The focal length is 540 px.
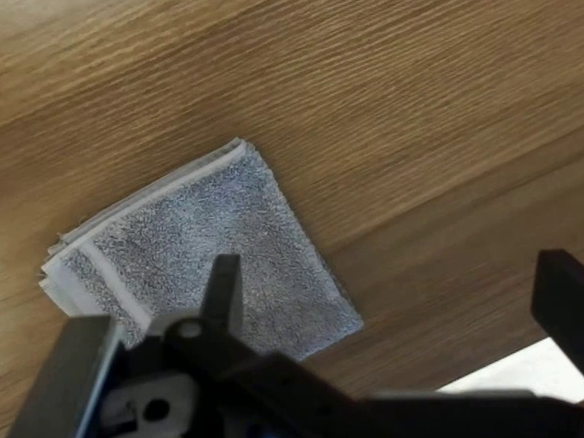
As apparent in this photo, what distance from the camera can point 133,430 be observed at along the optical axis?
0.112 meters

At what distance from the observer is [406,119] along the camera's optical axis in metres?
0.376

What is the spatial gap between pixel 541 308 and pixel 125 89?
287 millimetres

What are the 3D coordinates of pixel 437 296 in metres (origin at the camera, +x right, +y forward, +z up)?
(0.114, 0.425, -0.061)

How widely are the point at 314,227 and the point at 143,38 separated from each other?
171mm

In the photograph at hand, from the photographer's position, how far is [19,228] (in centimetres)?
37.5

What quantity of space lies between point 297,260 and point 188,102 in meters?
0.128

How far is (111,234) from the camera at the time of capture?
1.195 feet

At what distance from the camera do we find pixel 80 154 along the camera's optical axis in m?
0.363

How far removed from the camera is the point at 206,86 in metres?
0.356

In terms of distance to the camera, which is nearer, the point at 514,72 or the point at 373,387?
the point at 514,72

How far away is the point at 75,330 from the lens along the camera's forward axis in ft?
0.361

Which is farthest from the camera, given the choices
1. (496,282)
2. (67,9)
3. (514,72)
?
(496,282)

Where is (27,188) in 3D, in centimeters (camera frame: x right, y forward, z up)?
(-17.6, 36.6, 2.1)

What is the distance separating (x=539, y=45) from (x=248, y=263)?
0.251 m

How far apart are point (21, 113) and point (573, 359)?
340 mm

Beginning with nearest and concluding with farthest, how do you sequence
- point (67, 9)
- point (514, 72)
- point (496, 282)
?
point (67, 9), point (514, 72), point (496, 282)

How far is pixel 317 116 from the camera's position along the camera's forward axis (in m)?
0.369

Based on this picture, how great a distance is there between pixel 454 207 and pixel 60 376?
1.133 feet

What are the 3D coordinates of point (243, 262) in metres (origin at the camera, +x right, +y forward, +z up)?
(-0.034, 0.382, -0.030)

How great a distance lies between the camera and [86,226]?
14.65 inches

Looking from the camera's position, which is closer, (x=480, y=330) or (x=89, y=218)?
(x=89, y=218)
